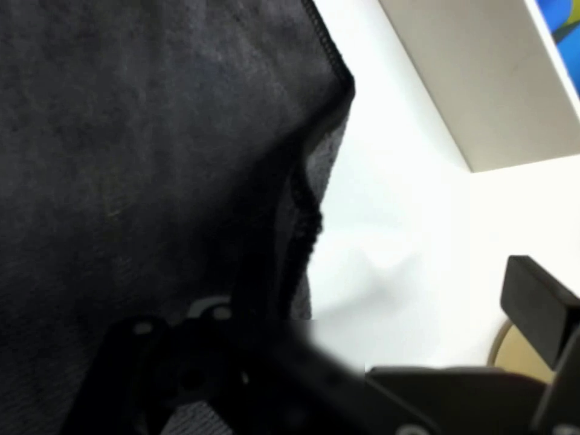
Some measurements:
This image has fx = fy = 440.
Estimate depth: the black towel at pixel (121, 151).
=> ~15 centimetres
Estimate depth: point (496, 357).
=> ~22 centimetres
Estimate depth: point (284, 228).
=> ~17 centimetres
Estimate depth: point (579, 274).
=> ~25 centimetres
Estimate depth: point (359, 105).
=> ~19 centimetres
